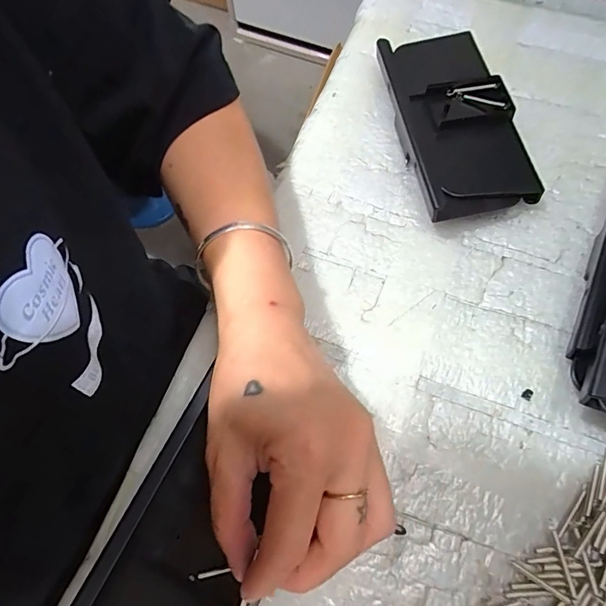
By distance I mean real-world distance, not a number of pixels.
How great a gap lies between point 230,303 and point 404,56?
0.985 ft

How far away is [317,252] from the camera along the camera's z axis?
0.305m

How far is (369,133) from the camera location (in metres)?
0.347

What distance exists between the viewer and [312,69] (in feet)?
5.073

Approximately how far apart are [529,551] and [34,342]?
0.264 metres

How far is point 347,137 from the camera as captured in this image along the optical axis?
34.5cm

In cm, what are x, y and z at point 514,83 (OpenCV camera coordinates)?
(18.1, -18.7, 36.9)

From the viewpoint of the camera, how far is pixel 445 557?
233mm

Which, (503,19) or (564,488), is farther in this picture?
(503,19)

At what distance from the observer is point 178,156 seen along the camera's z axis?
26.4cm

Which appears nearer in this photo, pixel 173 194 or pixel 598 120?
pixel 173 194

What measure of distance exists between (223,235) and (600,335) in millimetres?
221

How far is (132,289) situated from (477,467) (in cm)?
23.8

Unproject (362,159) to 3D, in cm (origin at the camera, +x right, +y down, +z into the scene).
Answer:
(4.7, -11.2, 33.6)

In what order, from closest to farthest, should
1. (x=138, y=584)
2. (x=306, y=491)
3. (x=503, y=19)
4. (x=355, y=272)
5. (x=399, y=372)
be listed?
(x=306, y=491)
(x=138, y=584)
(x=399, y=372)
(x=355, y=272)
(x=503, y=19)

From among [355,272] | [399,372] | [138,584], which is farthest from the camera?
[355,272]

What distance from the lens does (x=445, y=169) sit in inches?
12.80

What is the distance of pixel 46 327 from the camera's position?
0.175m

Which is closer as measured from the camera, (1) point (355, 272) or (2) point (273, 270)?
(2) point (273, 270)

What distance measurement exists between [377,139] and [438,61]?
0.104 m

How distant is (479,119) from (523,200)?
71 mm

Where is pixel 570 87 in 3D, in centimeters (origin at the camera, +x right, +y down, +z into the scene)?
(23.0, -18.5, 37.1)

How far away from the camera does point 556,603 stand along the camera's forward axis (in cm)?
22.1
